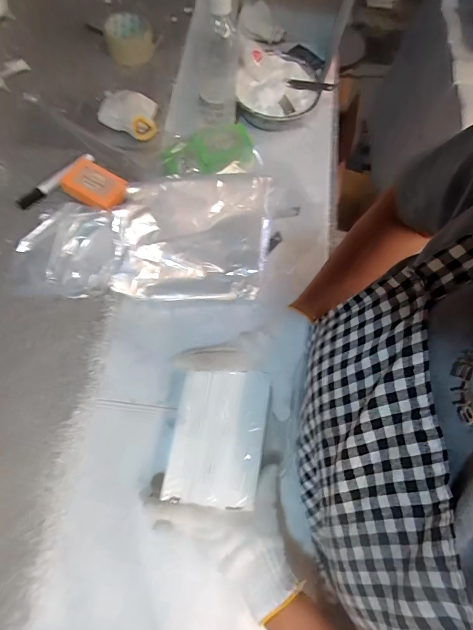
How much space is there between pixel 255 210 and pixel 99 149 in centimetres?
29.4

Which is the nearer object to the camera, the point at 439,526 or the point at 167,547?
the point at 439,526

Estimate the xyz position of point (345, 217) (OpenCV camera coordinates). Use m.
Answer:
(0.461, -0.408, 1.521)

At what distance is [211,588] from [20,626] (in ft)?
0.702

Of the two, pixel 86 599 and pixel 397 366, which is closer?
pixel 397 366

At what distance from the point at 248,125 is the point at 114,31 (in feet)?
1.199

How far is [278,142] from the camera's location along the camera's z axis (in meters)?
0.642

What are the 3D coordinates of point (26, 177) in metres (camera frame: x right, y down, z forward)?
(-0.349, -0.227, 0.591)

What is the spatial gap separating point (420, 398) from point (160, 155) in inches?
22.25

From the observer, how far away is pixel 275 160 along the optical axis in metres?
0.624

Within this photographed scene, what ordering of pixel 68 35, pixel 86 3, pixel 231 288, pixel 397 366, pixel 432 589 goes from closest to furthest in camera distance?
pixel 432 589 → pixel 397 366 → pixel 231 288 → pixel 68 35 → pixel 86 3

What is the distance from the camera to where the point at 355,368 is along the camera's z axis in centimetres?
23.6

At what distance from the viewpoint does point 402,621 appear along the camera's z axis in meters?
0.170

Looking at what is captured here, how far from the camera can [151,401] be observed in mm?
467

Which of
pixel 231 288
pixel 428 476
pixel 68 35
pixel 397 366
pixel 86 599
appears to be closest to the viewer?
pixel 428 476

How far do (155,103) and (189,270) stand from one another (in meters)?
0.355

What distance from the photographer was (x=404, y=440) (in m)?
0.198

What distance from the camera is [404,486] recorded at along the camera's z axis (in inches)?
7.50

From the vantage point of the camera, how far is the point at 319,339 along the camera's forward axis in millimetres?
283

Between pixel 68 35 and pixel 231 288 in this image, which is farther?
pixel 68 35

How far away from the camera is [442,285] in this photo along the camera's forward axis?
206 mm

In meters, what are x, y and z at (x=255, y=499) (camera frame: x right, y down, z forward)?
(0.021, 0.198, 0.366)

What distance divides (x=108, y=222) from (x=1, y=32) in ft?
1.794
